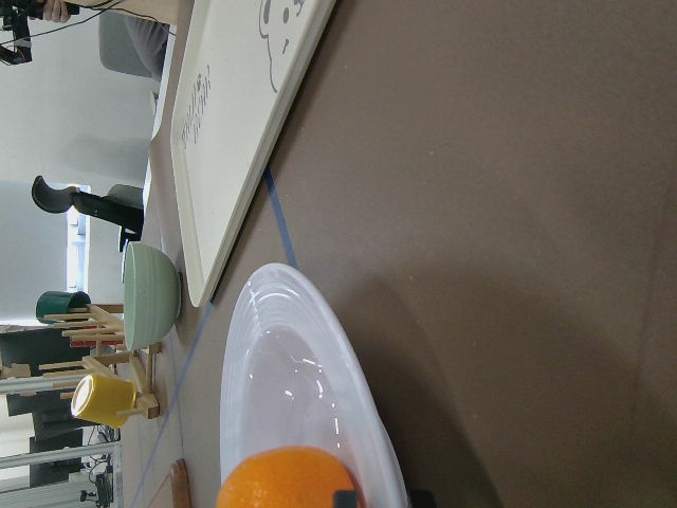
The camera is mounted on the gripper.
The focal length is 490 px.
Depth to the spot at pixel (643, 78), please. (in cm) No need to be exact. The z-distance from the camera to the spot at pixel (643, 78) is 12 cm.
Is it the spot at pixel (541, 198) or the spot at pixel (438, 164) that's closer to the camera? The nearer to the camera, of the spot at pixel (541, 198) and the spot at pixel (438, 164), is the spot at pixel (541, 198).
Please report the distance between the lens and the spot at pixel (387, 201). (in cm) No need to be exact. The camera is separated from the spot at pixel (387, 201) by 21 cm.
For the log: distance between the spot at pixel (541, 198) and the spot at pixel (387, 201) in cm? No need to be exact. Going straight from the spot at pixel (541, 198) to the spot at pixel (387, 201) covers 8 cm.
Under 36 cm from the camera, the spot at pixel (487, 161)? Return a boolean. True
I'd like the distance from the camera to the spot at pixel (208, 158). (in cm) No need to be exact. Relative to the camera, the spot at pixel (208, 158) sits at a depth of 48 cm.
